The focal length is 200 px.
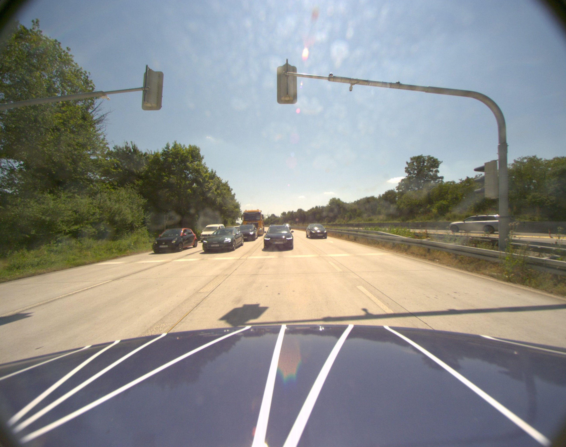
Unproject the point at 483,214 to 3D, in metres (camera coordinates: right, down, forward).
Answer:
(23.76, -1.39, 23.66)

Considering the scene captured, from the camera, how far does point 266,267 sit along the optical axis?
7.73 metres

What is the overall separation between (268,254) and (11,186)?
14.4m

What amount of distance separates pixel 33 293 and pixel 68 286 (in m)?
0.69

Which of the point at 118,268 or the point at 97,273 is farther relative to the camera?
the point at 118,268

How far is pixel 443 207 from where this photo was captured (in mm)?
29263

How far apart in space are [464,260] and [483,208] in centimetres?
2587

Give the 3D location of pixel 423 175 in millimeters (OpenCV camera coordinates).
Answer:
(27372, -9841, 39091)

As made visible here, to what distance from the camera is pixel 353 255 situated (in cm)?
1004

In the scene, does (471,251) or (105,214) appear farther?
(105,214)

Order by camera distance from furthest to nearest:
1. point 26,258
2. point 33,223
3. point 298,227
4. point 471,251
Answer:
point 298,227 → point 33,223 → point 26,258 → point 471,251

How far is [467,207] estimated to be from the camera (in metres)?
26.5

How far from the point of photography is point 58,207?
458 inches

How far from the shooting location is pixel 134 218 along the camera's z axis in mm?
17872

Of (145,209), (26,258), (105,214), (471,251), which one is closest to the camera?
(471,251)

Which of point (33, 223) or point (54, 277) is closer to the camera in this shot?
point (54, 277)

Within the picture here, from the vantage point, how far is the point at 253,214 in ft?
86.4

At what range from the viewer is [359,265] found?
765 centimetres

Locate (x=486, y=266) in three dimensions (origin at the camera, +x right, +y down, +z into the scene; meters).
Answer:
(6.78, 1.36, 6.65)

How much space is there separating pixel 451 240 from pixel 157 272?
11366 mm

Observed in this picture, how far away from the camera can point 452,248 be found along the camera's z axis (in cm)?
723

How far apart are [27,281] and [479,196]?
1591 centimetres

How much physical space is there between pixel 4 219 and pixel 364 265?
16.0m
